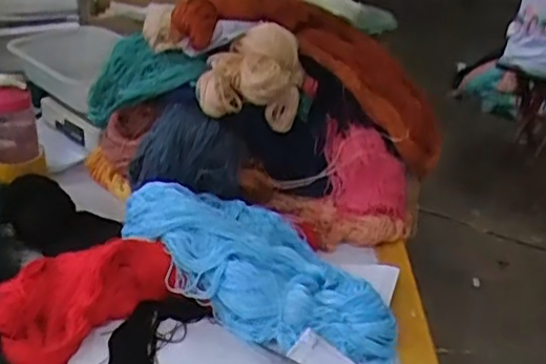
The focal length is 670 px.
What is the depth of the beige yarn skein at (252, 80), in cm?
99.7
